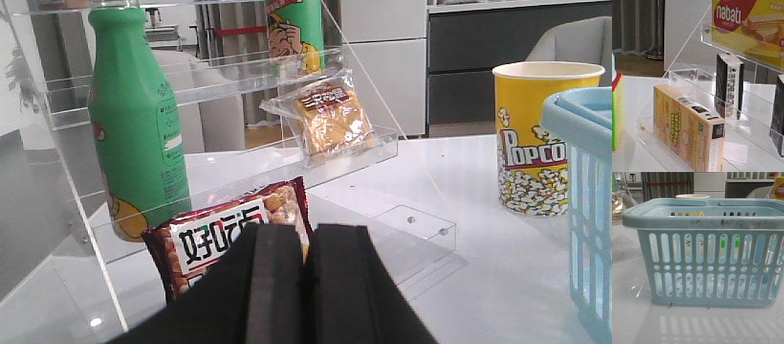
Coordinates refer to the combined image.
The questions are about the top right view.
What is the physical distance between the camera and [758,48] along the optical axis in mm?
521

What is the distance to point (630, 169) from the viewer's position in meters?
0.529

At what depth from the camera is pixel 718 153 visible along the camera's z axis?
488 millimetres

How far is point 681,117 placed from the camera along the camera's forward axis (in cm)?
53.1

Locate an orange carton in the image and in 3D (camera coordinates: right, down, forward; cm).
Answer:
(687, 130), at (-1.3, 5.6, 51.8)

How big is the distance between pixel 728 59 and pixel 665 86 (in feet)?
0.405

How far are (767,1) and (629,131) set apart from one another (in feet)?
0.964

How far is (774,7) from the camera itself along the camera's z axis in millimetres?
486

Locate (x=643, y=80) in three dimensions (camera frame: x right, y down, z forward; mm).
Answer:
(-119, -11, 887)

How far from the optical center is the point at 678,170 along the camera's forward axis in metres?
0.531

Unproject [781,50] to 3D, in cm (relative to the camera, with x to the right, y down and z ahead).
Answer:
(9.8, -4.2, 48.7)

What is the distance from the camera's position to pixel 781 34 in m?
0.483

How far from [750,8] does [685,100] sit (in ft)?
0.469

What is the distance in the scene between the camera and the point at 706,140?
1.576ft

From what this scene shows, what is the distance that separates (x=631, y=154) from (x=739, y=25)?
0.759 feet

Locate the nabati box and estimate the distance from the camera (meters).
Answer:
(773, 9), 0.488 meters
